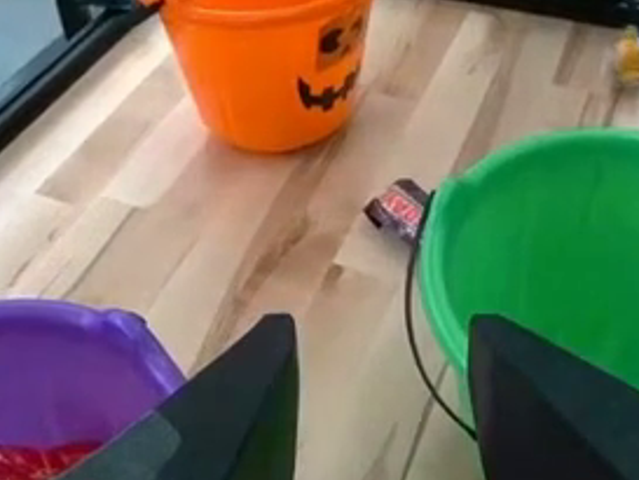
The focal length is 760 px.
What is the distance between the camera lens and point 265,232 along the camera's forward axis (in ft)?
1.609

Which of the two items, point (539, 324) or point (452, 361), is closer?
point (452, 361)

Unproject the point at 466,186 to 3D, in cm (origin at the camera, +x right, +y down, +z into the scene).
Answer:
(6.2, -2.3, 32.1)

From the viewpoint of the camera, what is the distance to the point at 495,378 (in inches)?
3.70

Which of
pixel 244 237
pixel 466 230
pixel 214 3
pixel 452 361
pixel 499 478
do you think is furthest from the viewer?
pixel 214 3

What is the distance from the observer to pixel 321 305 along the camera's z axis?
1.476ft

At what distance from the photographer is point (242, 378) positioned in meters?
0.083

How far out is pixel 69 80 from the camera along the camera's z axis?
0.608 m

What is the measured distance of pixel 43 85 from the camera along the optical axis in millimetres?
588

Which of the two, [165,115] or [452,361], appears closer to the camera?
[452,361]

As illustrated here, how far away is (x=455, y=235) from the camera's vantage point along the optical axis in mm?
317

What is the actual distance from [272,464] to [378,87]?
52.6cm

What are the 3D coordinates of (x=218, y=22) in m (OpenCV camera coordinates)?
(-0.057, -0.124, 0.426)

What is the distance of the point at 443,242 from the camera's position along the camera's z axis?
0.302 m

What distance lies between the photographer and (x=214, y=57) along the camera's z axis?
0.460 meters

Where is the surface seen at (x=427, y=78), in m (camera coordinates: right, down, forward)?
(0.085, -0.127, 0.594)

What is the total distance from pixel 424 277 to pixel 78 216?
0.298 meters

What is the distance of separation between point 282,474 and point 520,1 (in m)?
0.630

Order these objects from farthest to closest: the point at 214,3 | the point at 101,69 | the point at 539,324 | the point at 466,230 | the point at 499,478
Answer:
the point at 101,69, the point at 214,3, the point at 539,324, the point at 466,230, the point at 499,478

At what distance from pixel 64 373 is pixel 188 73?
0.253m

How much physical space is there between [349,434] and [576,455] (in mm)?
331

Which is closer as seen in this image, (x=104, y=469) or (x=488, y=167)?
(x=104, y=469)

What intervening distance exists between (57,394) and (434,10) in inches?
19.08
